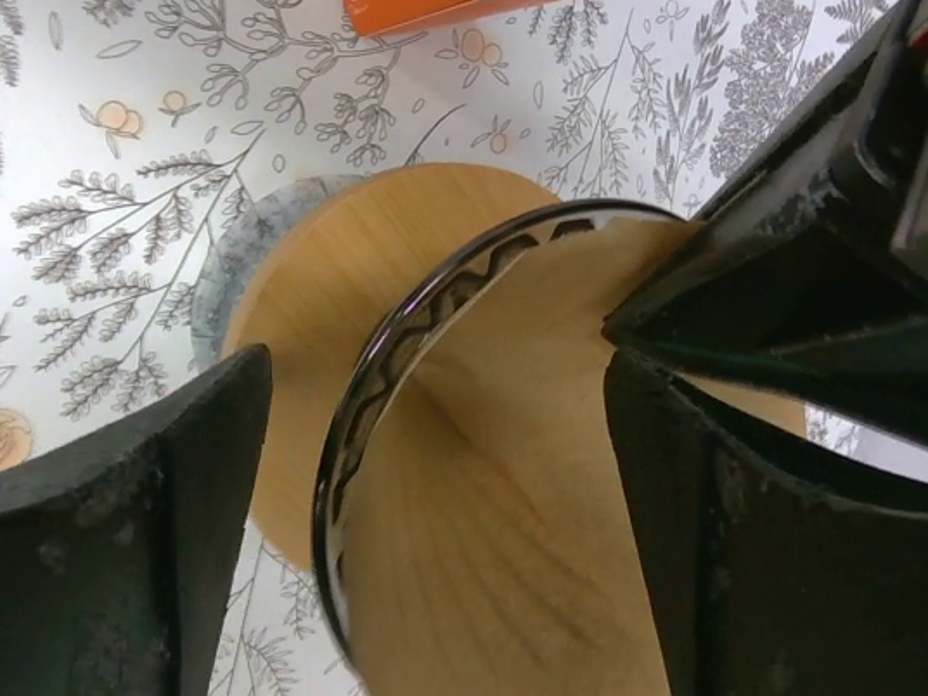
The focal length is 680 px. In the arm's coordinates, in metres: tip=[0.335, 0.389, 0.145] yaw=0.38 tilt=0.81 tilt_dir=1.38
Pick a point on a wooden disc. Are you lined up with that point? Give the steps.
Wooden disc: at (357, 255)
Spot straight below the gripper: (265, 261)
Gap right in the image ≈ -0.004 m
Gap up in the image ≈ 0.019 m
Image right, in the arm's axes = (cos(yaw), sin(yaw)) = (cos(0.38), sin(0.38)) = (0.929, 0.371)
Image up, in the arm's axes = (-sin(yaw), cos(yaw)) = (-0.371, 0.929)
Move = gap right · image right + gap up · image up = -0.004 · (0.929, 0.371) + 0.019 · (-0.371, 0.929) = (-0.011, 0.016) m
New position = tip + move = (0.335, 0.389) + (-0.011, 0.016) = (0.324, 0.405) m
Length of the move = √((-0.011)² + 0.016²) = 0.019 m
Lined up (within 0.02 m)? 0.019 < 0.02, so yes
